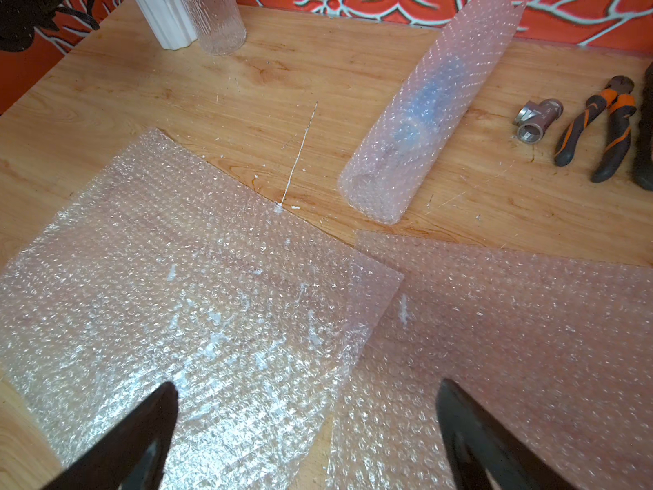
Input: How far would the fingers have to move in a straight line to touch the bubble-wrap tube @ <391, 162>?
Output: Approximately 22.4 cm.
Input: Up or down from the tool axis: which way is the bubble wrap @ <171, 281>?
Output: Down.
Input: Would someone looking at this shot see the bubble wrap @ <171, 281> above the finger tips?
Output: Yes.
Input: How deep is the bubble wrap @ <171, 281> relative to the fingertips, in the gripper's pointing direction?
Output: Approximately 19.2 cm.
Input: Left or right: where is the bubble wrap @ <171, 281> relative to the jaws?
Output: Left.
